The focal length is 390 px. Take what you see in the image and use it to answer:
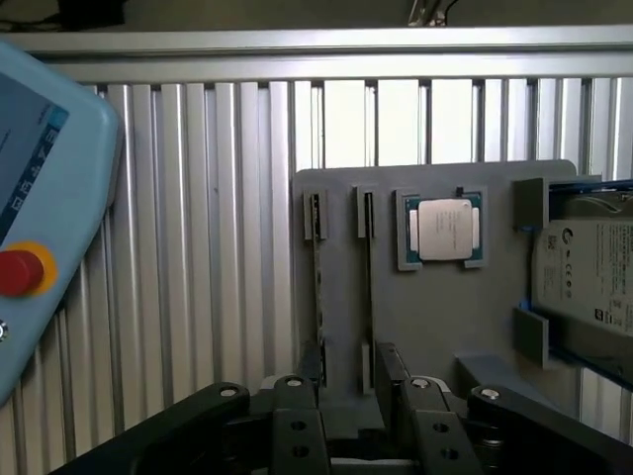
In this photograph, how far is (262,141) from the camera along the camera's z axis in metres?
0.292

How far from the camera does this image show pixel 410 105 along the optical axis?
0.287 metres

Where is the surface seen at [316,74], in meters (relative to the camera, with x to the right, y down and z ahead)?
(0.000, -0.123, 0.286)

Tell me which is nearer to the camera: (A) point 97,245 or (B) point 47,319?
(B) point 47,319

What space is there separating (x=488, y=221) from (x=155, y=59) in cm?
27.4

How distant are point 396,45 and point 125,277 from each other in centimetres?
26.7

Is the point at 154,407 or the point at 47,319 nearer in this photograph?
the point at 47,319

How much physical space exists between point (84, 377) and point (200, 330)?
100mm

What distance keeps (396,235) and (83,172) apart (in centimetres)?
21.7

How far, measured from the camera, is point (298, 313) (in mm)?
296

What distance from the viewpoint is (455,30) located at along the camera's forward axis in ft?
0.925

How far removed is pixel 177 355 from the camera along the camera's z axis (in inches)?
11.79

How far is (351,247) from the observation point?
11.30 inches

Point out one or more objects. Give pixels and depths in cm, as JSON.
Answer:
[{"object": "ram", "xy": [317, 288], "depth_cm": 27.6}, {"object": "hard drive", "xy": [593, 273], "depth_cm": 21.8}, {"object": "grey holder plate", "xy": [446, 326], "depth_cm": 29.0}, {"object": "red button", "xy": [18, 273], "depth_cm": 24.3}]

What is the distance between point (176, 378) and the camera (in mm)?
300

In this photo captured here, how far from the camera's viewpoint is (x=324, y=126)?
0.289 meters

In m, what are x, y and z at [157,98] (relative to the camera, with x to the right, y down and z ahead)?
(-0.120, -0.109, 0.293)

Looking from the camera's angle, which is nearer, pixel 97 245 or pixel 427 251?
pixel 427 251
